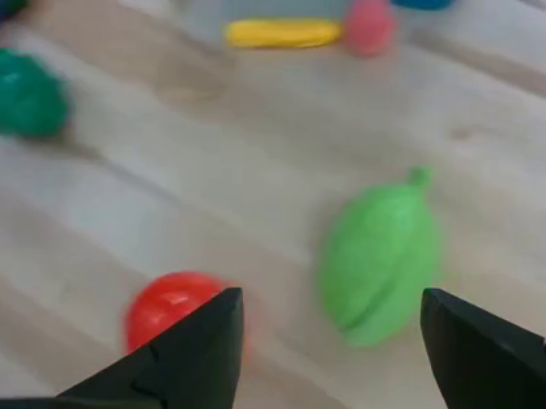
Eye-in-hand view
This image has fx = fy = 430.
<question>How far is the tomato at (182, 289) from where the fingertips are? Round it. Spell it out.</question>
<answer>eleven centimetres</answer>
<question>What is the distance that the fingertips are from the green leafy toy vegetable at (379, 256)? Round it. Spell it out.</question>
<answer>six centimetres</answer>
